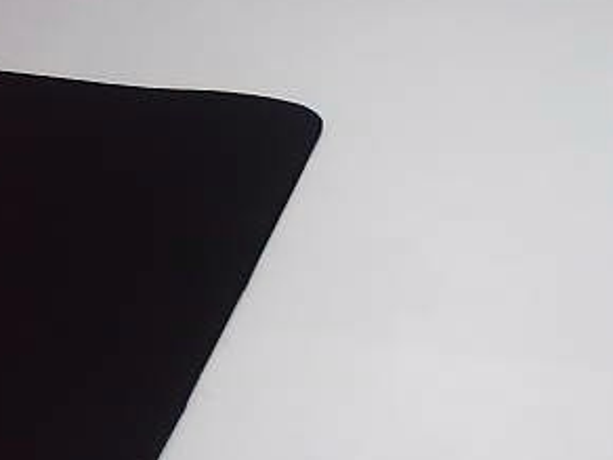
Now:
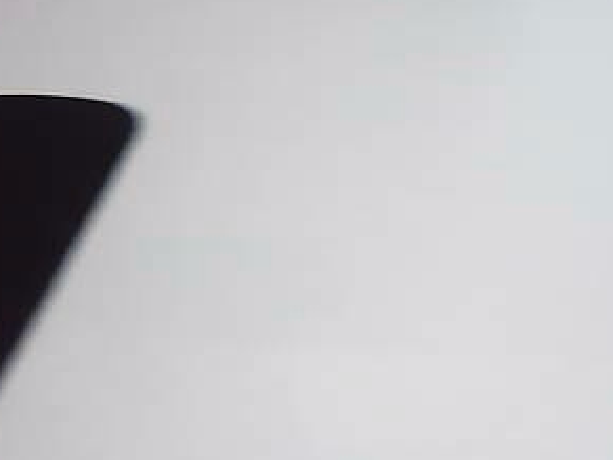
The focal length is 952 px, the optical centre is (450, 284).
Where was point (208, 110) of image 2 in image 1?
[382, 115]
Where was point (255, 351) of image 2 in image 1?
[431, 354]
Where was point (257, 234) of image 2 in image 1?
[431, 239]
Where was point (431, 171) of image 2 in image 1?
[599, 188]
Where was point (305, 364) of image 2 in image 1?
[480, 371]
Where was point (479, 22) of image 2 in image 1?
out of view
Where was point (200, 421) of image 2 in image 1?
[381, 418]
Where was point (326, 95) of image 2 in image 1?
[494, 107]
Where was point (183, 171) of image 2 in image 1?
[359, 173]
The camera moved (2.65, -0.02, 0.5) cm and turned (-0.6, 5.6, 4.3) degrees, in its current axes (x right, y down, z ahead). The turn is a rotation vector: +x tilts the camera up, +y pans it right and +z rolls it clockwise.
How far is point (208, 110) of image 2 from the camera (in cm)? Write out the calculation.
In image 1: (382, 115)
Lens distortion: small
Corrected for the turn = (382, 115) rotated by (0.6, -5.6, -4.3) degrees = (274, 112)
Shift in x = 274 − 208 = 66 px
Pixels from centre = 274 − 450 = -176 px
Depth = (focal length × move right − pixels from centre × move ahead) ÷ shift = (952 × 2.65 − (-176) × 0.5) ÷ 66 = (2522.8 − (-88)) ÷ 66 = 2610.8 ÷ 66 = 39.6 cm
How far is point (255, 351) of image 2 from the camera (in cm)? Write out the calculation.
In image 1: (431, 354)
Lens distortion: small
Corrected for the turn = (431, 354) rotated by (0.6, -5.6, -4.3) degrees = (343, 349)
Shift in x = 343 − 255 = 88 px
Pixels from centre = 343 − 450 = -107 px
Depth = (focal length × move right − pixels from centre × move ahead) ÷ shift = (952 × 2.65 − (-107) × 0.5) ÷ 88 = (2522.8 − (-53.5)) ÷ 88 = 2576.3 ÷ 88 = 29.3 cm
